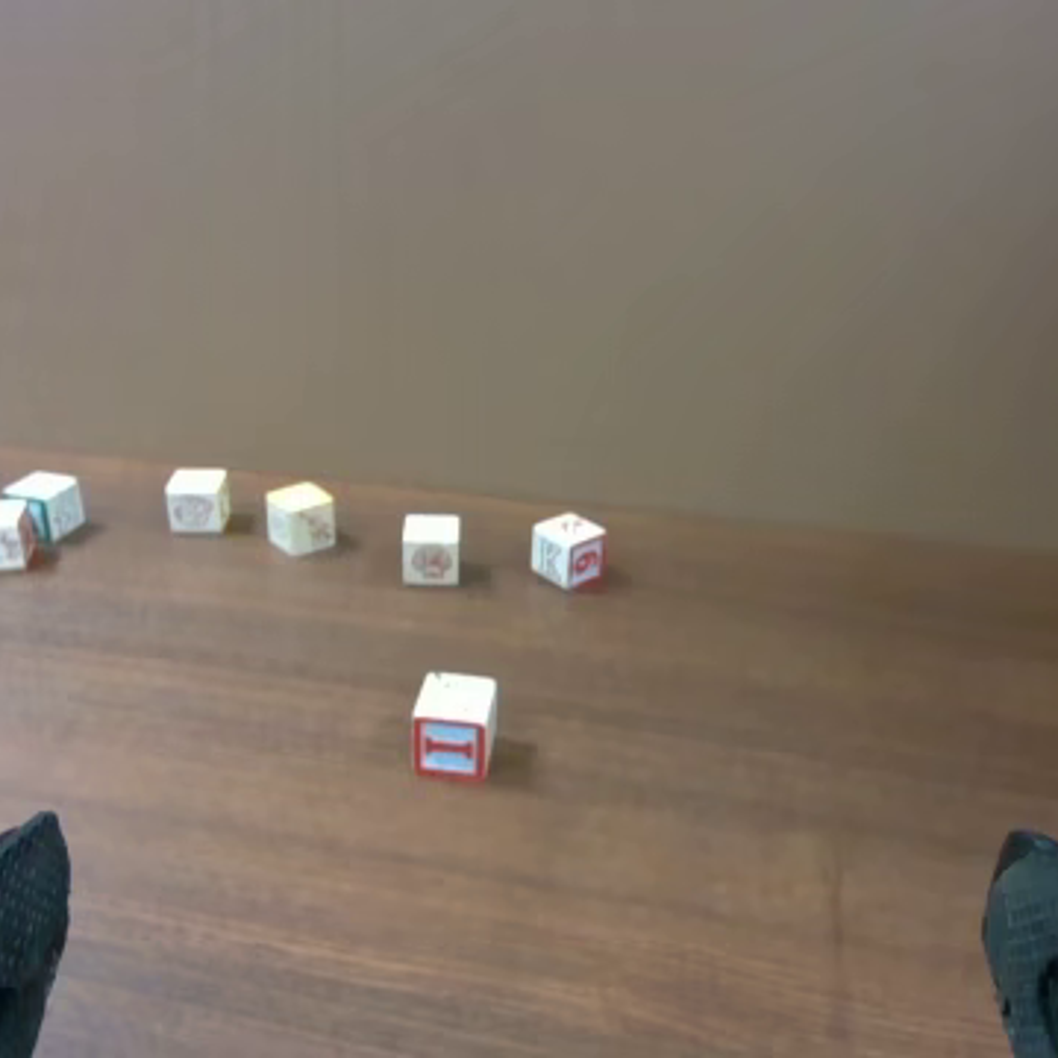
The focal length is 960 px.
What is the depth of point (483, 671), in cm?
45.3
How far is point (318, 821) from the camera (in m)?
0.358
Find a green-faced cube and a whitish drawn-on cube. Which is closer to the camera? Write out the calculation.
Green-faced cube: pixel (45, 489), depth ~ 54.9 cm
Whitish drawn-on cube: pixel (456, 706), depth ~ 37.9 cm
Depths: 37.9 < 54.9
Closer: whitish drawn-on cube
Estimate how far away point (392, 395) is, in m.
0.627
